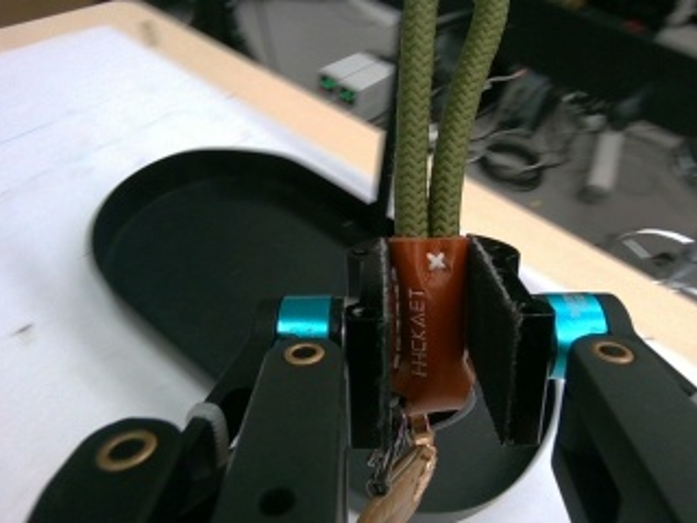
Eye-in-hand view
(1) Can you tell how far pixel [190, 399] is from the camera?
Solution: 251 millimeters.
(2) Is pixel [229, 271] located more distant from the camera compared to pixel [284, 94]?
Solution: No.
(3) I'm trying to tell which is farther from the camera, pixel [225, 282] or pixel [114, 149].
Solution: Pixel [114, 149].
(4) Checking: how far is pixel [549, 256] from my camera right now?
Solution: 372 millimeters.
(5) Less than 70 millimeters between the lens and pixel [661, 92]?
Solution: No.
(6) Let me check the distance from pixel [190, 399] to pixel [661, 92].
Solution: 246 millimeters.
